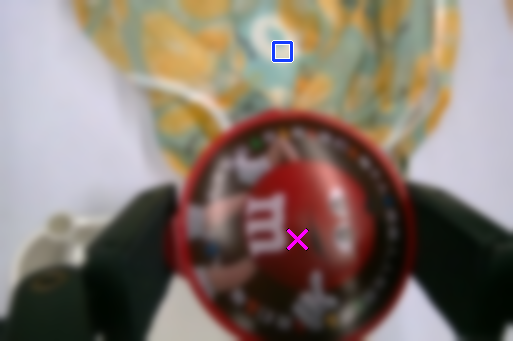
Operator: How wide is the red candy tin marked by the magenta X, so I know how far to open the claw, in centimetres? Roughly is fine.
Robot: 6 cm
